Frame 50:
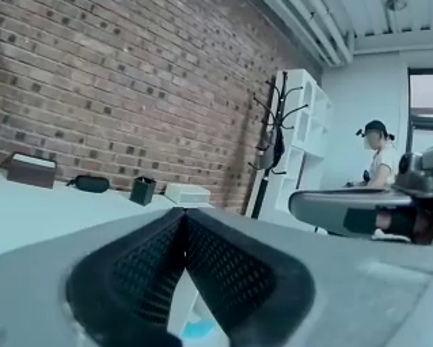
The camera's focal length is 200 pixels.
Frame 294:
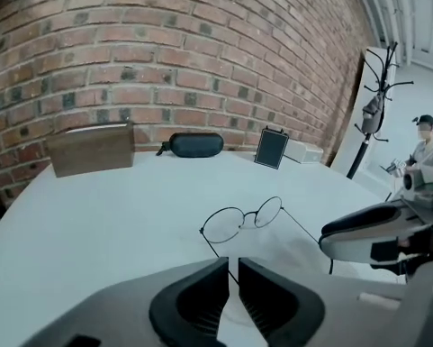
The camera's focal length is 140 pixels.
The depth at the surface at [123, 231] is 0.5 ft.
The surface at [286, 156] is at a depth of 2.1 ft.
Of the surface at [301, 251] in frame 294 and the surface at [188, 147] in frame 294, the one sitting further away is the surface at [188, 147] in frame 294.
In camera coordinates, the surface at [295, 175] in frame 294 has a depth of 1.4 ft.
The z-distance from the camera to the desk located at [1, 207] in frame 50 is 1.5 ft.
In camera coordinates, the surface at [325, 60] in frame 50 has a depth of 8.0 ft.
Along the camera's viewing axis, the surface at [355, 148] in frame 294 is 2.7 ft out.
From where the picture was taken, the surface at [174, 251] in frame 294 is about 0.5 ft away.
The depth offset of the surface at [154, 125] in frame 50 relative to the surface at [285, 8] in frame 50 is -1.4 ft.
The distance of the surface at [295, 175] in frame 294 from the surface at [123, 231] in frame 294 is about 1.6 ft.
